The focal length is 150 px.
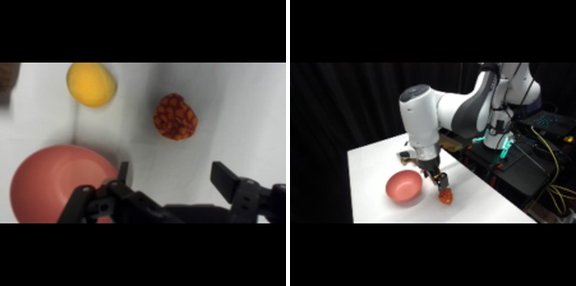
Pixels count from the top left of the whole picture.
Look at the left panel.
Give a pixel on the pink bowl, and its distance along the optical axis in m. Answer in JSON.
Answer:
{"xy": [54, 186], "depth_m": 0.281}

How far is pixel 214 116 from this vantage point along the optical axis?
0.876ft

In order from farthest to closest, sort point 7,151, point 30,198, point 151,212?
point 7,151 → point 30,198 → point 151,212

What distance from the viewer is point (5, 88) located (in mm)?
243

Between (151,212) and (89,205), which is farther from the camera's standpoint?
(89,205)

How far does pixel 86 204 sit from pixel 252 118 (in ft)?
0.972

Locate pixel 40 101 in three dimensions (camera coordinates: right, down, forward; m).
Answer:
(-0.173, -0.073, 0.259)

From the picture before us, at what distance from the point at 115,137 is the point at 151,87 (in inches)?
4.10

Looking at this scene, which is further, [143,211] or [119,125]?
[119,125]

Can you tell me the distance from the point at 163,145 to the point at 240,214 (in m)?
0.205

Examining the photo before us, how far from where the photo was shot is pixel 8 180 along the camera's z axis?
286 millimetres

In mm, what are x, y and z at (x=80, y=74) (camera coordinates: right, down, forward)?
(-83, -91, 200)

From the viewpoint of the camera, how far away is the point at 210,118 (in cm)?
26.7

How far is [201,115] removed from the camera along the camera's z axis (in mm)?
266

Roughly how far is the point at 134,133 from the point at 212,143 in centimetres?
14.0

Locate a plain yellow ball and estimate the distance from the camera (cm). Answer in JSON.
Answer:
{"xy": [91, 83], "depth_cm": 20.3}

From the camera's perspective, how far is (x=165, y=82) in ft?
0.836

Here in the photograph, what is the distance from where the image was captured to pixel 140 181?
290 mm

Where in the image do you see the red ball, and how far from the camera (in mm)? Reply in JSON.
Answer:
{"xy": [175, 118], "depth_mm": 222}

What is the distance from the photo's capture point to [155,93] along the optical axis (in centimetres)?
25.8
